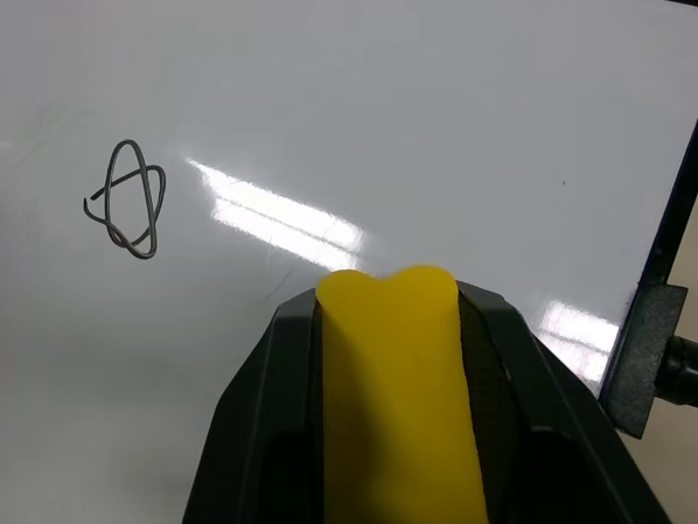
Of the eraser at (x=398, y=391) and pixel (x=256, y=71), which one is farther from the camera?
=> Pixel (x=256, y=71).
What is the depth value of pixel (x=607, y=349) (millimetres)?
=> About 98 mm.
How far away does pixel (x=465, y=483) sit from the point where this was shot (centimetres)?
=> About 7.9 cm.
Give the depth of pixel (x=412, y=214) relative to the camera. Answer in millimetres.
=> About 114 mm.
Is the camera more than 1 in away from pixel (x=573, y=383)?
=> Yes.
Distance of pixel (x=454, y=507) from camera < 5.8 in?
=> Yes.
